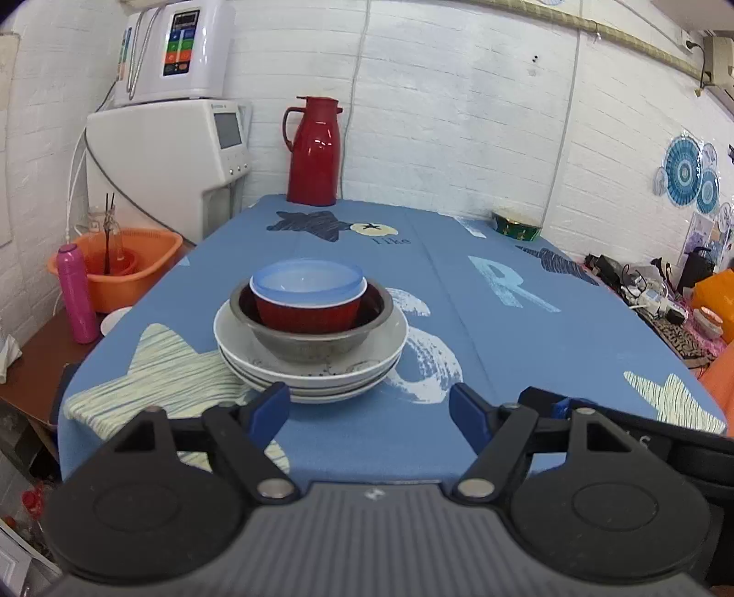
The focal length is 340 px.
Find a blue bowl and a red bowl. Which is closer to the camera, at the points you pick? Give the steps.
Blue bowl: pixel (308, 278), depth ≈ 30.1 cm
Red bowl: pixel (306, 312), depth ≈ 26.2 cm
Depths: 26.2 < 30.1
Closer: red bowl
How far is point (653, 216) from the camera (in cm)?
101.5
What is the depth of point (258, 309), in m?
0.289
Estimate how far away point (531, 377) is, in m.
0.353
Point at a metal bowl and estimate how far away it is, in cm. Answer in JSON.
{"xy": [312, 340], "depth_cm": 24.4}
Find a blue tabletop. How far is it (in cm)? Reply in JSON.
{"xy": [459, 276], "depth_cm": 57.4}
